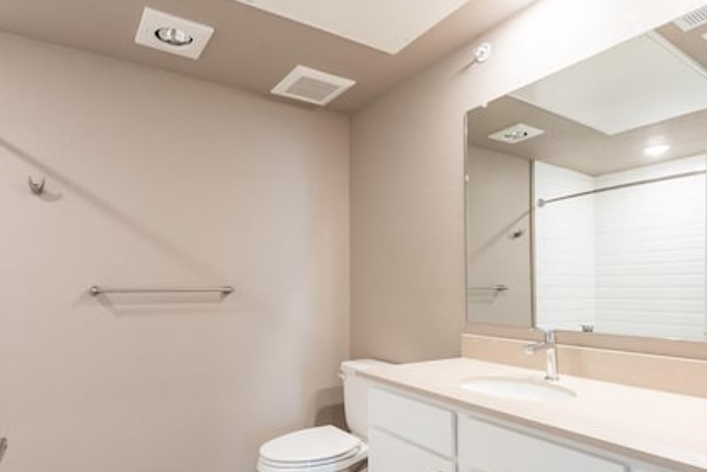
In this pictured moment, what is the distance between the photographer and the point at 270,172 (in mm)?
2575

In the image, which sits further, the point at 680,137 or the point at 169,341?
the point at 169,341

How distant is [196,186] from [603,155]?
1.81m

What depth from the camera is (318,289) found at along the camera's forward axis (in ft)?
8.76

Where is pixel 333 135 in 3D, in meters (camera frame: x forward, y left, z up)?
(2.82, 0.12, 0.59)

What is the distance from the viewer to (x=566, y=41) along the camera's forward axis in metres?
1.68

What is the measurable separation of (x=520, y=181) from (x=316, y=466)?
4.73ft

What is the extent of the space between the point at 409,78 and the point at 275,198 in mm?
942

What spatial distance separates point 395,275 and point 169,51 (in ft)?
4.91

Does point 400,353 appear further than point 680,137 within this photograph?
Yes

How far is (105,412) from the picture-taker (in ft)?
6.56

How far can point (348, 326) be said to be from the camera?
2745 millimetres

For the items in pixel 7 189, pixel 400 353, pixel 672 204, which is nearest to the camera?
pixel 672 204

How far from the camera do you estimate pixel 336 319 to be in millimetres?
2714

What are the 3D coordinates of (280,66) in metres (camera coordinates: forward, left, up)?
(2.24, 0.34, 0.79)

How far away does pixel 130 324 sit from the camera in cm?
210

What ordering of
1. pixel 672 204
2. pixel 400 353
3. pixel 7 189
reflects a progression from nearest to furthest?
pixel 672 204 < pixel 7 189 < pixel 400 353

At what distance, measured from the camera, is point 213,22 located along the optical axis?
189 cm

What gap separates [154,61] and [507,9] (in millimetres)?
1567

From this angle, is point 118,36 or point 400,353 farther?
point 400,353

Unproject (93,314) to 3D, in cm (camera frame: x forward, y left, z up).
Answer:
(203, 117, -36)

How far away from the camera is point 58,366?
1925 mm

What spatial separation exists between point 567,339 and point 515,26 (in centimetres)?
122
